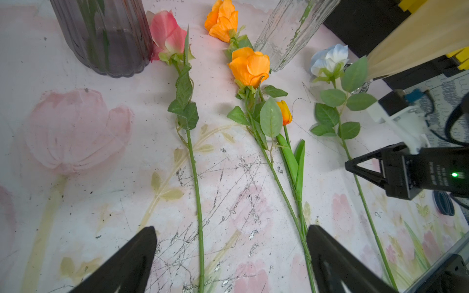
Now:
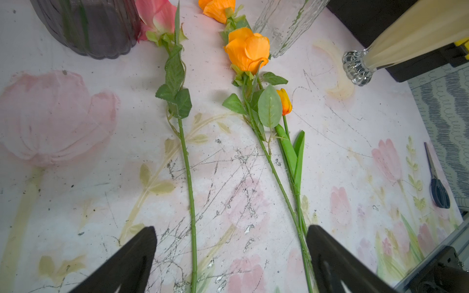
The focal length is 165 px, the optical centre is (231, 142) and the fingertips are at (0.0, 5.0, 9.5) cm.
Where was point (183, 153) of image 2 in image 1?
[191, 162]
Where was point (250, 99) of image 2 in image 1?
[252, 111]
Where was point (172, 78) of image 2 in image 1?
[181, 94]
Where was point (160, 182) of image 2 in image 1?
[170, 189]
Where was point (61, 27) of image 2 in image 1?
[86, 51]
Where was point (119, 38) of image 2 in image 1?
[135, 59]
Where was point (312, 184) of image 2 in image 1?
[314, 191]
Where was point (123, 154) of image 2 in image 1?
[136, 163]
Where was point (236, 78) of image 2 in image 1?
[239, 91]
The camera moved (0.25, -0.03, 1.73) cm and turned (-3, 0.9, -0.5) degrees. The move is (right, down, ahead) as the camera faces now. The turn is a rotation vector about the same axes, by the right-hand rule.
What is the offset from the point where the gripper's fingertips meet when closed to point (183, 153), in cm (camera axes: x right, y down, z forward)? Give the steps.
In image 1: (191, 162)
Lens distortion: small
Corrected for the turn = (191, 162) rotated by (3, -0.9, 0.5) degrees = (188, 153)
Parallax in x = 188 - 183 = 5 px, too small to triangulate
Depth ≈ 23.1 cm
Right of the camera = (x - centre x) · depth / focal length = (183 - 231) · 23.1 / 165 = -6.7 cm
Down from the camera = (y - centre y) · depth / focal length = (153 - 142) · 23.1 / 165 = 1.5 cm
Offset = (right, down, depth) - fingertips = (-6.7, 1.5, 23.1) - (0.0, 5.0, 9.5) = (-6.7, -3.5, 13.6) cm
Between the fingers? no
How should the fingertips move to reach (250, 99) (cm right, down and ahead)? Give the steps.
In image 1: (252, 111)
Lens distortion: small
Corrected for the turn = (252, 111) rotated by (3, -0.9, 0.5) degrees = (250, 102)
Parallax in y = 102 - 99 = 3 px, too small to triangulate
Depth ≈ 26.4 cm
Right of the camera ≈ 3.0 cm
Down from the camera ≈ -6.4 cm
Offset = (right, down, depth) - fingertips = (3.0, -6.4, 26.4) - (0.0, 5.0, 9.5) = (3.0, -11.4, 16.9) cm
Between the fingers? no
